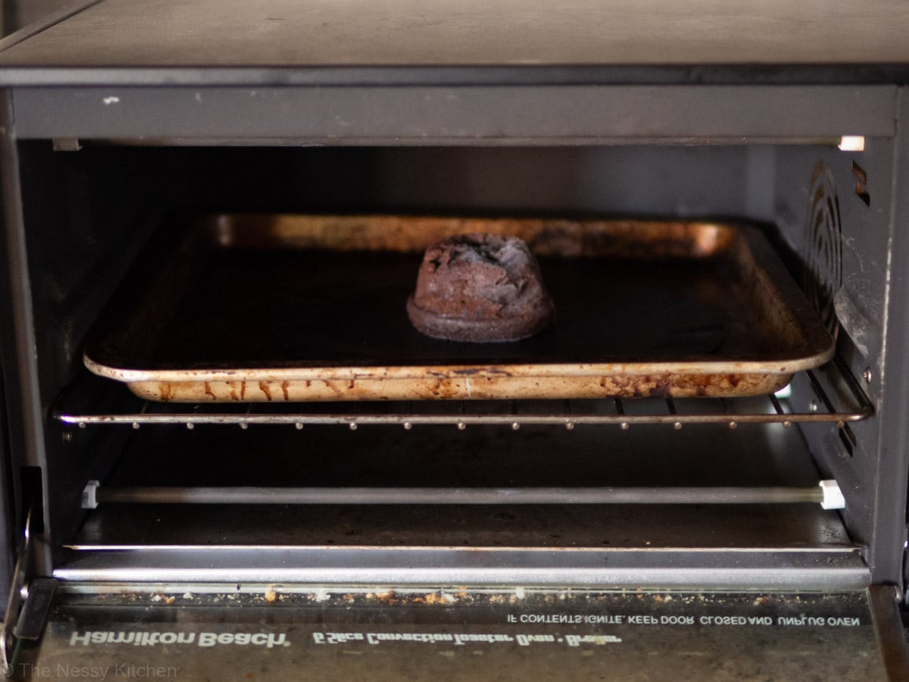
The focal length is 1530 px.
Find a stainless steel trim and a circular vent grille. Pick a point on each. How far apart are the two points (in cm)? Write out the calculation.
Stainless steel trim: at (473, 569), depth ≈ 59.7 cm
Circular vent grille: at (824, 246), depth ≈ 65.7 cm
Difference across the image ≈ 20.0 cm
Depth difference = 65.7 - 59.7 = 6.0 cm
Distance = sqrt(difference across the image^2 + depth difference^2) = sqrt(20.0^2 + 6.0^2) = 20.9 cm
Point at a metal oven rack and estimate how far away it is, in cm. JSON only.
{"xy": [508, 414], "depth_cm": 59.8}
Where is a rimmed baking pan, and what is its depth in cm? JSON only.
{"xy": [373, 351], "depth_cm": 67.0}
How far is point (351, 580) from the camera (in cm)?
59.8
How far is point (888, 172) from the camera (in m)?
0.550
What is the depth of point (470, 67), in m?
0.531
